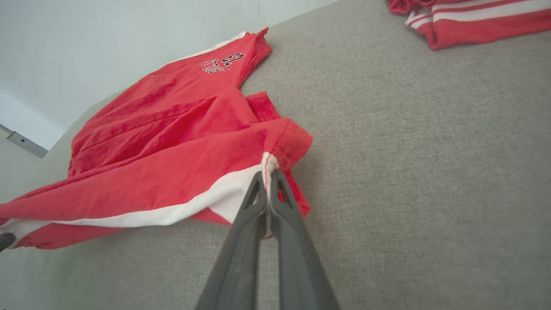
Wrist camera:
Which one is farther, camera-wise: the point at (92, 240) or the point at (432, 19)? I think the point at (92, 240).
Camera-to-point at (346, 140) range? About 161 millimetres.
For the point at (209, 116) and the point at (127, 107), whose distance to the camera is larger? Farther: the point at (127, 107)
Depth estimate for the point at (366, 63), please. Around 199 millimetres.
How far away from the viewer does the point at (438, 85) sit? Its depth is about 158 millimetres.
